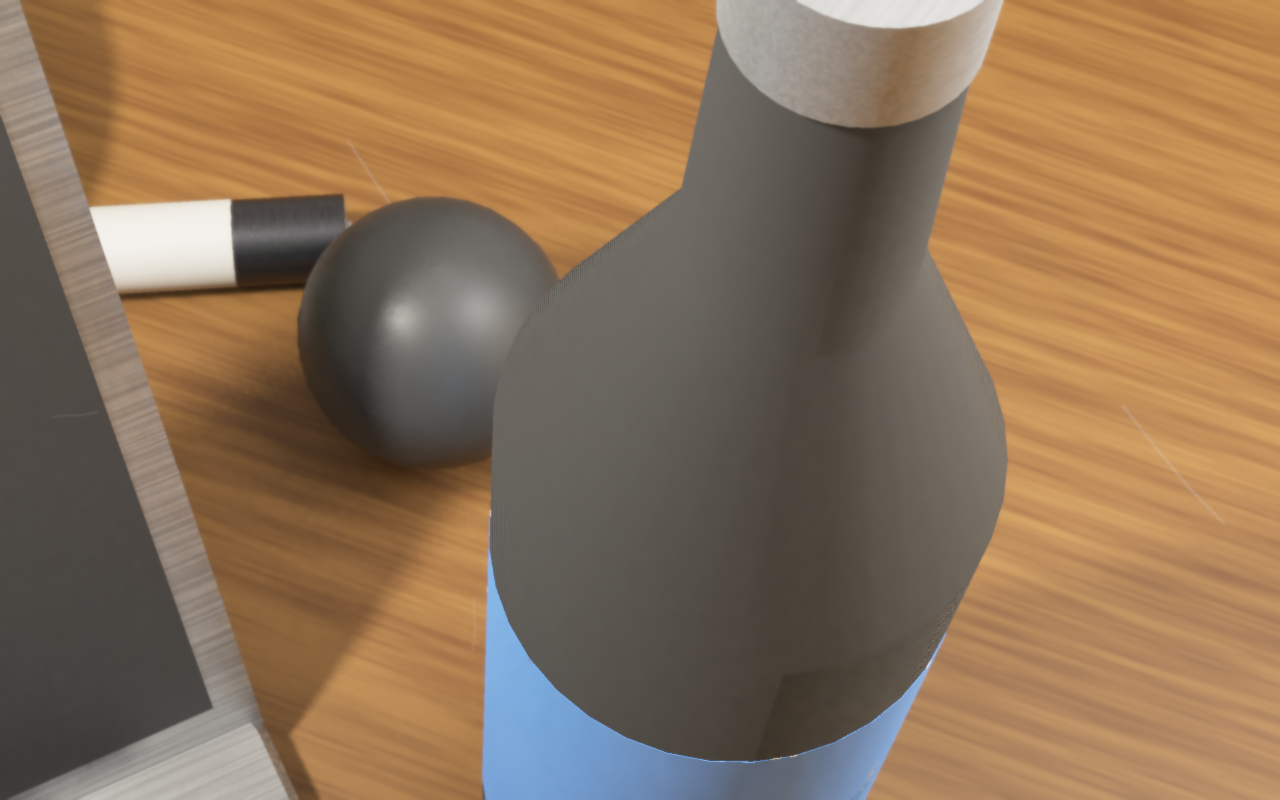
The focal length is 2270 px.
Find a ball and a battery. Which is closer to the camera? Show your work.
Ball: at (418, 327), depth ≈ 48.4 cm
Battery: at (218, 241), depth ≈ 53.6 cm
Comparison: 48.4 < 53.6
Closer: ball
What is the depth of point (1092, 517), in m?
0.54
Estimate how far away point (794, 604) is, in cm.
30.7
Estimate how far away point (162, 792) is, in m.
0.48
